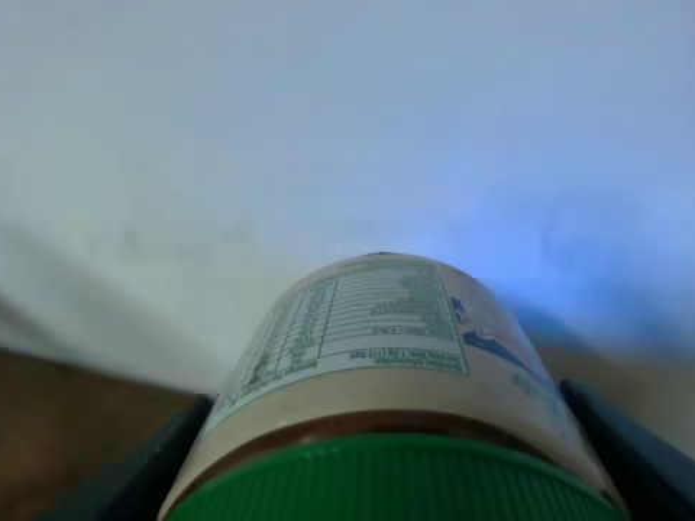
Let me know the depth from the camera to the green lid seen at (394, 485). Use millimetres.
Approximately 50 millimetres.

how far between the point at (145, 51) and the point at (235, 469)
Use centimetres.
Around 17 centimetres, point to point.

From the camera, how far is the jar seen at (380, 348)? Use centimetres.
The camera is 7 centimetres from the jar seen at (380, 348).

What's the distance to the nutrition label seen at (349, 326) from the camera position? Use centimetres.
That's 8 centimetres.

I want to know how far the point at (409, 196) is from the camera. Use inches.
The point at (409, 196) sits about 7 inches away.

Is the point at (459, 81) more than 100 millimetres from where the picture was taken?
yep

